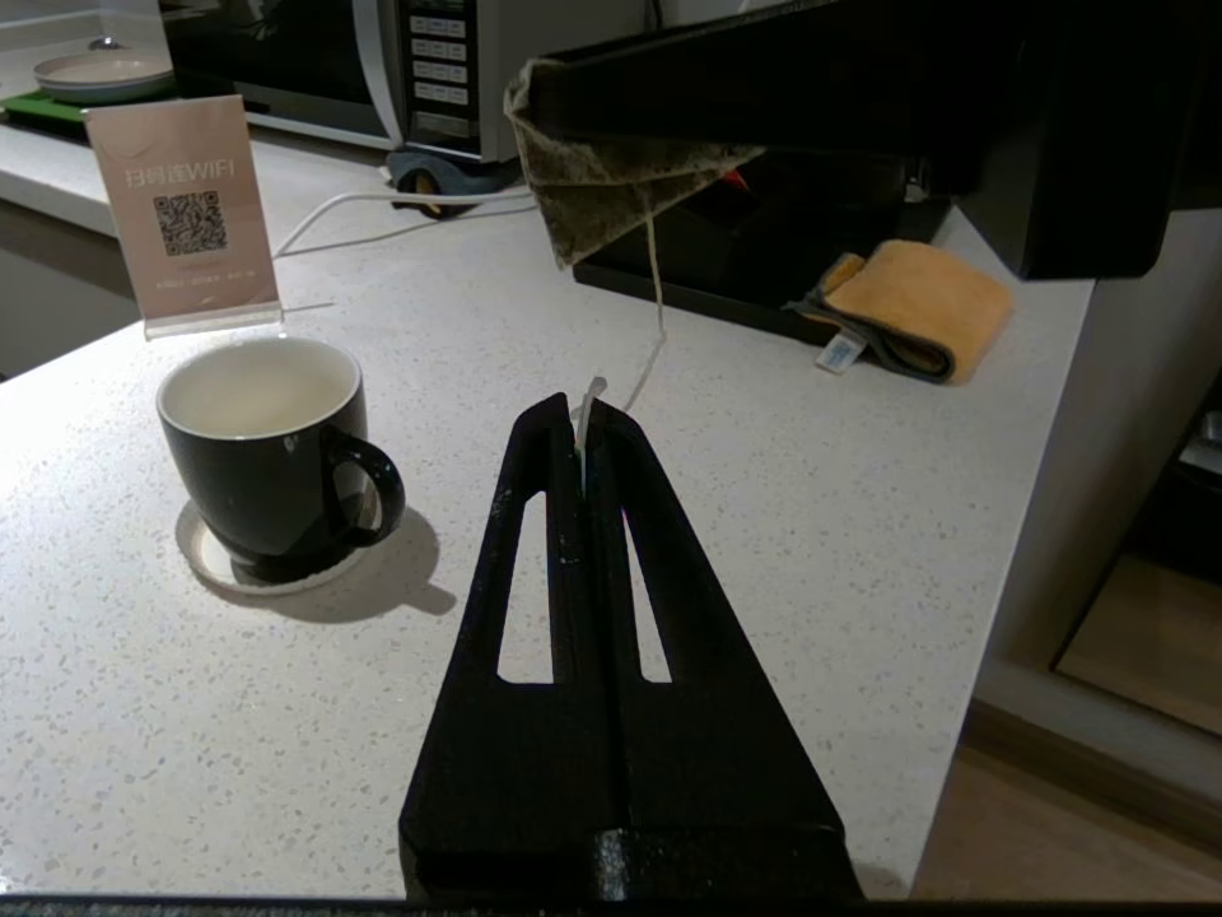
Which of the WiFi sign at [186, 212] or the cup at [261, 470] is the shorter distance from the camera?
the cup
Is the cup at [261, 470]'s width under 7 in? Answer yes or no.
yes
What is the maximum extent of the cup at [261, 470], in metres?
approximately 0.120 m
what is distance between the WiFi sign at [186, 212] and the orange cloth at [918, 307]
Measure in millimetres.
approximately 515 mm
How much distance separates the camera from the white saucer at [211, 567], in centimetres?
approximately 41.6 cm
